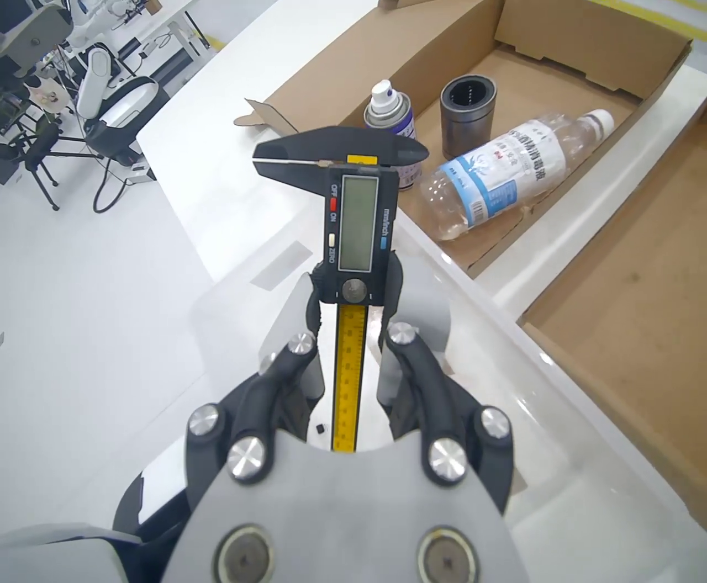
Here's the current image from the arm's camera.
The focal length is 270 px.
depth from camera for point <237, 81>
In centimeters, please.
53.2 centimeters

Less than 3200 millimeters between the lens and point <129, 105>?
Yes

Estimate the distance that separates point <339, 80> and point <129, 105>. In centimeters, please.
233.7 centimeters

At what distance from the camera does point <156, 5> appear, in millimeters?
1636 millimeters

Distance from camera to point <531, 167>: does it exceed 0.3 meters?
No

